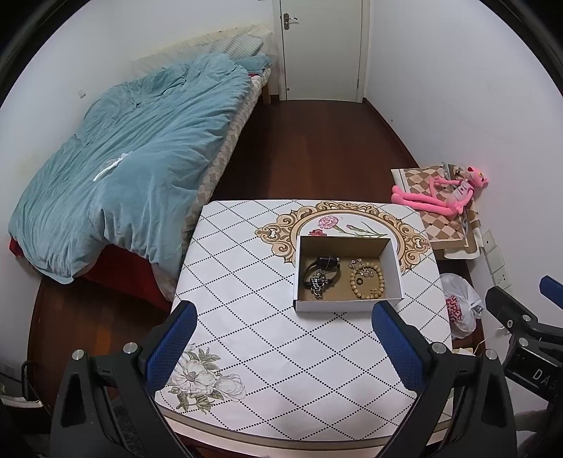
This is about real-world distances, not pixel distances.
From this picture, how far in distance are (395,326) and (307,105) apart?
241.5 centimetres

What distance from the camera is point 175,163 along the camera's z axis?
461mm

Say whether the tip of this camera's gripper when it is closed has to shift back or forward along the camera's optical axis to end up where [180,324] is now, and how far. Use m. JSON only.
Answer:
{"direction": "back", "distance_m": 0.039}

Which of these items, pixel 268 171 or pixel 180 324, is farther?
pixel 268 171

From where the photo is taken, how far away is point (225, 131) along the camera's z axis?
28.05 inches

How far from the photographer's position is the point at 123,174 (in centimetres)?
38.8

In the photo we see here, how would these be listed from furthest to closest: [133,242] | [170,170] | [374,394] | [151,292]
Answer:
[151,292]
[170,170]
[133,242]
[374,394]

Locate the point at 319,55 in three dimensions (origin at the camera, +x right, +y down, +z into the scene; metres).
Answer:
(0.372, -1.905, 1.608)

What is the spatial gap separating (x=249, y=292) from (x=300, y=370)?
6.96 inches

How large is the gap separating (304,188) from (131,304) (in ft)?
3.815

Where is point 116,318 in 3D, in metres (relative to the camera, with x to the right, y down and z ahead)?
(-0.869, 0.411, 0.825)

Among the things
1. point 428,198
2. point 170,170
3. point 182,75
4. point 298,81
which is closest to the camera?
point 170,170

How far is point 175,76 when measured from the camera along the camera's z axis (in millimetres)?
1228

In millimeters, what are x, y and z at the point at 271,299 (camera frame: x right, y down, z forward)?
(-22, 114, 399)

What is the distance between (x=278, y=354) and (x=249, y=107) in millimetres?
1194

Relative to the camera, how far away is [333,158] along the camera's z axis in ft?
4.612

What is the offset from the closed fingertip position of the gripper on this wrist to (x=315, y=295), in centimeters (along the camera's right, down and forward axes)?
(6.1, 7.0, 26.5)

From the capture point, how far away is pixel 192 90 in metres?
0.905

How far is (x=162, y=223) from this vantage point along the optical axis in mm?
405

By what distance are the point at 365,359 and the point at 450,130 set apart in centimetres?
119.8

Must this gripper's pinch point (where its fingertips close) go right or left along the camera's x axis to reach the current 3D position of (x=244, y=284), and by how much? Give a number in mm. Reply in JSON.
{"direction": "left", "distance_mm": 77}

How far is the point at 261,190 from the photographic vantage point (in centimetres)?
124.4

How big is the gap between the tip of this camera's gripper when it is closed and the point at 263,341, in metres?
0.270

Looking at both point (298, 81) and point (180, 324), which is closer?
point (180, 324)

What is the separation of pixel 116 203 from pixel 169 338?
0.431 m

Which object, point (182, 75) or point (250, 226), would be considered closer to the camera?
point (250, 226)

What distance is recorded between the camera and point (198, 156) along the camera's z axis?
544mm
